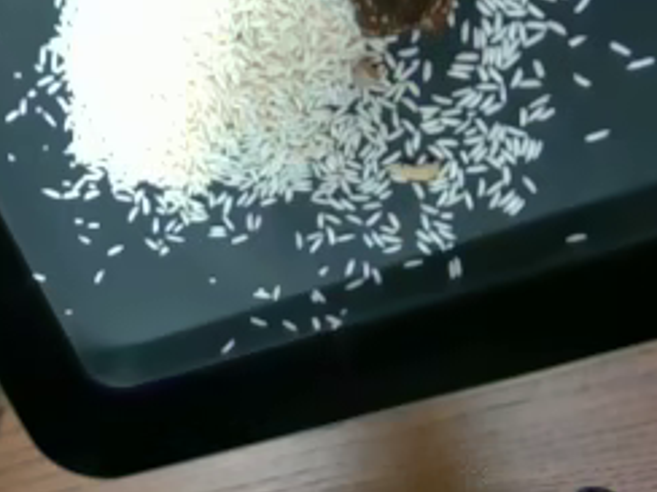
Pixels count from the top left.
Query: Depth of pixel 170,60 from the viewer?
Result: 26.9 centimetres
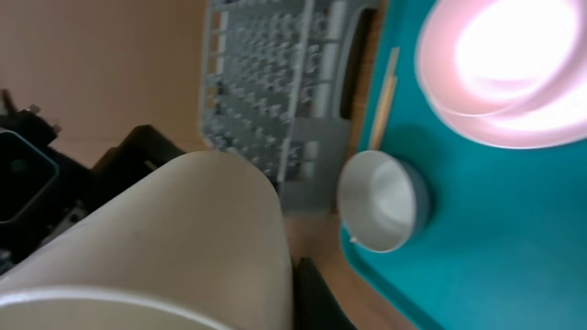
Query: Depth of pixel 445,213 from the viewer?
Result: 32.4 centimetres
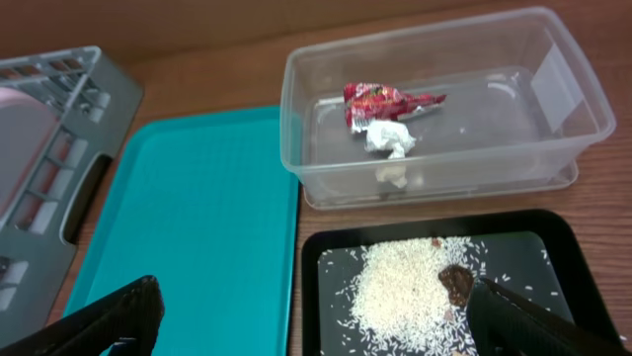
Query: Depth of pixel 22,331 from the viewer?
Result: 40.2 centimetres
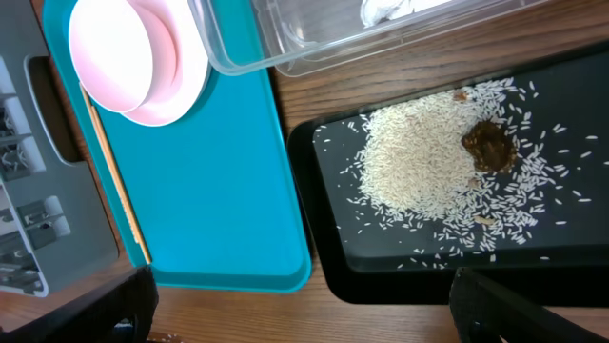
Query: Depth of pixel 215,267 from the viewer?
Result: 42.3 centimetres
